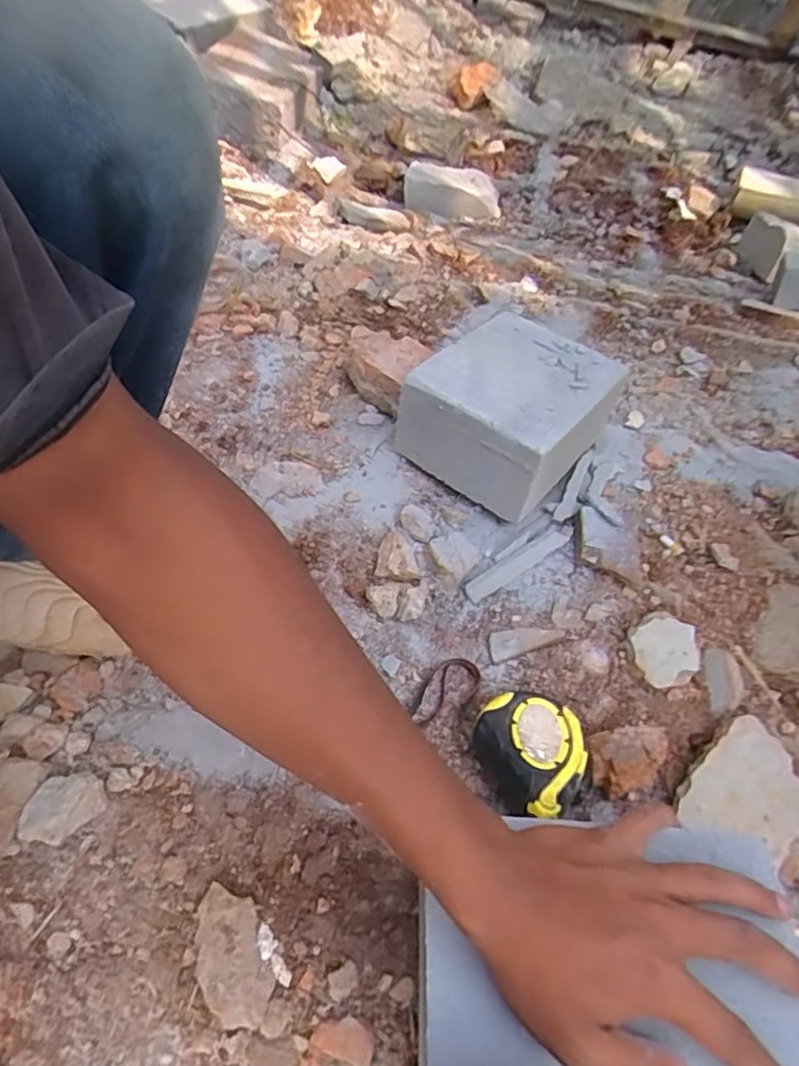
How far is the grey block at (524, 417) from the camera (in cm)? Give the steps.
Endpoints: (425, 359), (581, 456)
True size ≈ 20.0 cm
Apparent size = √((581 − 425)² + (456 − 359)²) = 184 px
Focal length ≈ 600 px
Depth = focal length × true size ÷ apparent size = 600 × 20.0 ÷ 184 = 65.2 cm
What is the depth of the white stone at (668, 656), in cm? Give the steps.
Endpoints: (664, 613), (664, 689)
True size ≈ 6.8 cm
Apparent size = 689 − 613 = 76 px
Depth = focal length × true size ÷ apparent size = 600 × 6.8 ÷ 76 = 53.7 cm
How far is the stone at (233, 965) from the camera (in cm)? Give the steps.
Endpoints: (212, 882), (253, 1030)
True size ≈ 9.9 cm
Apparent size = √((253 − 212)² + (1030 − 882)²) = 154 px
Depth = focal length × true size ÷ apparent size = 600 × 9.9 ÷ 154 = 38.6 cm
